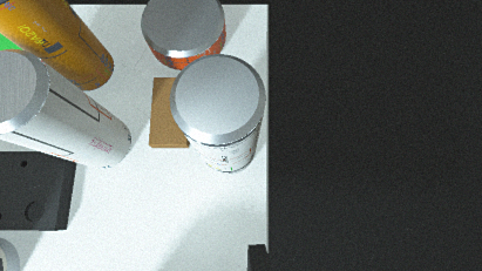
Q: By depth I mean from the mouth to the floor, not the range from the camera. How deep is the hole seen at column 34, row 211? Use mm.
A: About 4 millimeters
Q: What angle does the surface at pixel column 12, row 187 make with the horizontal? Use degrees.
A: About 0°
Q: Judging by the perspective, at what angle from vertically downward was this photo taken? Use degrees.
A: About 15°
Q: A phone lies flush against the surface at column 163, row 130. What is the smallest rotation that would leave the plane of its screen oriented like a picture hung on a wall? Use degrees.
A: About 90°
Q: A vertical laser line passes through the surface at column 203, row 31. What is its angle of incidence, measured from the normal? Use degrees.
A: About 0°
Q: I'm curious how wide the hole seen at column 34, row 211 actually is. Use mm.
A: About 18 millimeters
